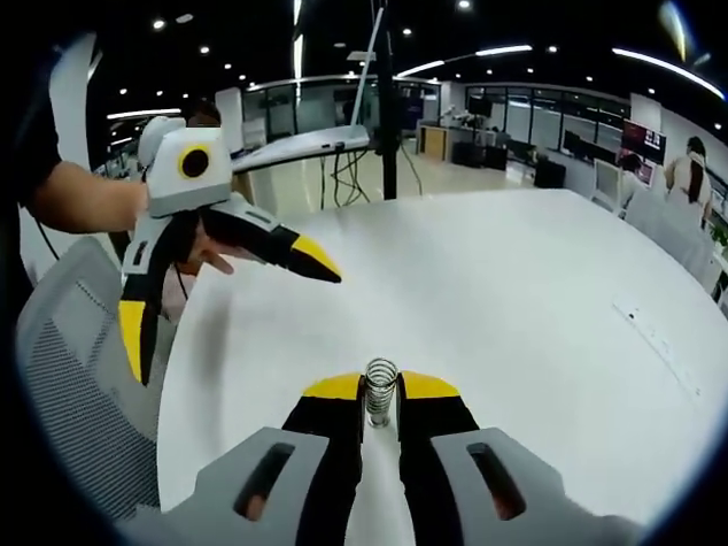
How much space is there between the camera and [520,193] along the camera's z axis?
0.584m

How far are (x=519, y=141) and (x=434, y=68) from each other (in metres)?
2.635

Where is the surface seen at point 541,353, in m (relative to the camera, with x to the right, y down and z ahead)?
(0.173, 0.080, 0.183)

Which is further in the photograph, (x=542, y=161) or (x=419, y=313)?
(x=542, y=161)

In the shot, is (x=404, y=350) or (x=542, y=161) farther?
(x=542, y=161)

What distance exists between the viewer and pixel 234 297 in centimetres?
28.3

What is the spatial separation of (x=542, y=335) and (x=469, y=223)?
0.271m

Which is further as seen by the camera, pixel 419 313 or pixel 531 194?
pixel 531 194

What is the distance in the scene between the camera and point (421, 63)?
3918 mm

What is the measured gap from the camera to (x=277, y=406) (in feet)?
0.552

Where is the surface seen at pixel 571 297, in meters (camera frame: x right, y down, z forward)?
(0.276, 0.034, 0.238)

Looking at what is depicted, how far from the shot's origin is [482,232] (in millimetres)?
388

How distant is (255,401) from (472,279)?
27.5cm

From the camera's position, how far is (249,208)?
7.51 inches

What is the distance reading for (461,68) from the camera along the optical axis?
383.7 centimetres

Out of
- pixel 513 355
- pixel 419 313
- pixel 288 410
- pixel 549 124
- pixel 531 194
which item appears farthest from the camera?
pixel 549 124

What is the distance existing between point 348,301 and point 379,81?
47.7 cm

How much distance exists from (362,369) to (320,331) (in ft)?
0.199

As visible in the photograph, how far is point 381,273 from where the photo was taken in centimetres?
30.9

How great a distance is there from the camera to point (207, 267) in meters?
0.346

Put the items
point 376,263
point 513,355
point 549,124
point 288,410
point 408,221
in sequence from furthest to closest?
point 549,124 → point 408,221 → point 376,263 → point 513,355 → point 288,410

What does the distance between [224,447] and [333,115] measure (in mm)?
5450

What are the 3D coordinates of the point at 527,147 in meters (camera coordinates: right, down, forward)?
(3.277, -2.526, 3.615)
